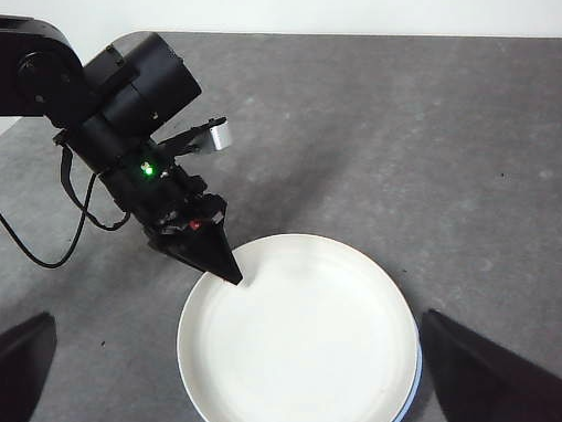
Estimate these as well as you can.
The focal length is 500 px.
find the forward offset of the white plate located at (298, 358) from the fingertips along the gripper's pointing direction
Close to 26.2 centimeters.

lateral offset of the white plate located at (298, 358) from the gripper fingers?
Approximately 5.4 centimeters right.

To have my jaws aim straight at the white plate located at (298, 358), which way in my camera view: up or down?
Nudge it down.

